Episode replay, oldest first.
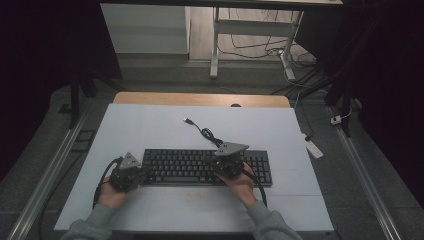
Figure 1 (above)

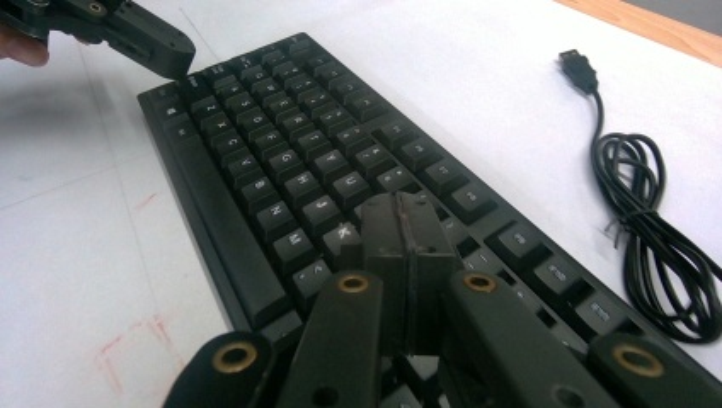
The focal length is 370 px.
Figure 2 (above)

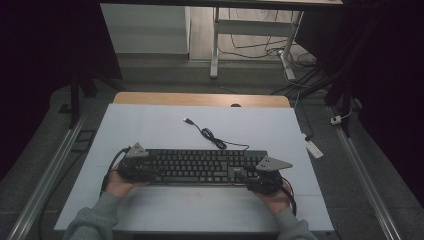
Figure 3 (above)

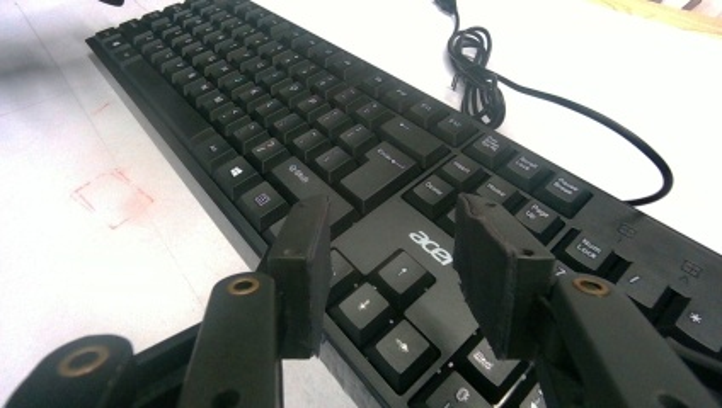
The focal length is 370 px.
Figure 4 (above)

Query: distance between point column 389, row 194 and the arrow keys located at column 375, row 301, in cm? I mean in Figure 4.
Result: 5
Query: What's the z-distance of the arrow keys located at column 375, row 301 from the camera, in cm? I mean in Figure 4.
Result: 13
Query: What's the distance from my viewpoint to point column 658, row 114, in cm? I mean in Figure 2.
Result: 24
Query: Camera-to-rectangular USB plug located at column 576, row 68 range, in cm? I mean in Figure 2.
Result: 26
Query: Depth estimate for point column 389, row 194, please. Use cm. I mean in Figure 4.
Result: 16
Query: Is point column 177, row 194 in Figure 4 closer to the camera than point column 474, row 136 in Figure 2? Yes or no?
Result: Yes
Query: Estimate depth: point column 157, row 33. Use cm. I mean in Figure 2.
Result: 20
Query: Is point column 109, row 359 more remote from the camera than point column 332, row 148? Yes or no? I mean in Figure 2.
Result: No
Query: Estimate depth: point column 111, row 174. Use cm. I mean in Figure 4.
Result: 21
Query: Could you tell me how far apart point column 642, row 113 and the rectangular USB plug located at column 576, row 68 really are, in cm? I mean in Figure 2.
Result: 5
